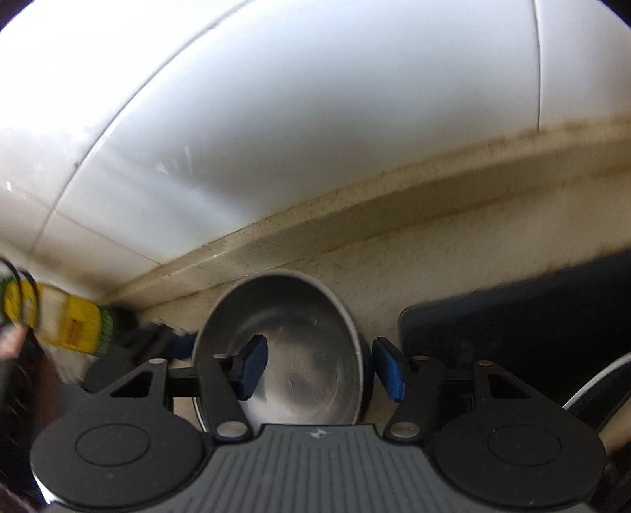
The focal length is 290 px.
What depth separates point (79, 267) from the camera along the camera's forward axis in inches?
9.68

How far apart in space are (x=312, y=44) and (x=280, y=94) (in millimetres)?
29

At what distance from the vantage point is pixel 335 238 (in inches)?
7.75

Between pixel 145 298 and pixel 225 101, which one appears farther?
pixel 145 298

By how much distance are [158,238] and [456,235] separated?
216 mm

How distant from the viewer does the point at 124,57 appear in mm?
80

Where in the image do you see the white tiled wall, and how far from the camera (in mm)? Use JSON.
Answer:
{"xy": [316, 118], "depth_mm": 127}

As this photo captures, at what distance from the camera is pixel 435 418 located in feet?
0.199

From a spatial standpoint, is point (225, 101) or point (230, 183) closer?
point (225, 101)

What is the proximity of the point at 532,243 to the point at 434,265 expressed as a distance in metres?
0.063

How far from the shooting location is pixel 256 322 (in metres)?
0.172

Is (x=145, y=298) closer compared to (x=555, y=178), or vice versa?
(x=555, y=178)

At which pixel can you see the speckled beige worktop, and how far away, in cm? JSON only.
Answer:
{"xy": [442, 261], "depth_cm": 16.2}

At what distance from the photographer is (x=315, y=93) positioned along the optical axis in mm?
114

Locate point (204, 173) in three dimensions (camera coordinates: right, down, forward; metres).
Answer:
(-0.065, -0.058, 0.154)

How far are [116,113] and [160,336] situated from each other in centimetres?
15.0

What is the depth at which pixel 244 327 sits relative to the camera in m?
0.173

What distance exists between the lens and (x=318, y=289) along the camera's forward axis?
0.138 m

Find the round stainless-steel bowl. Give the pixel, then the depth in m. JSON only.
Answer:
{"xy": [290, 347], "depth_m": 0.165}

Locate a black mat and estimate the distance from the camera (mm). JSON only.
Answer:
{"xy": [532, 328], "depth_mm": 119}

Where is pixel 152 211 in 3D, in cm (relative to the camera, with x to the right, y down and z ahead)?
(-11.6, -4.3, 18.0)
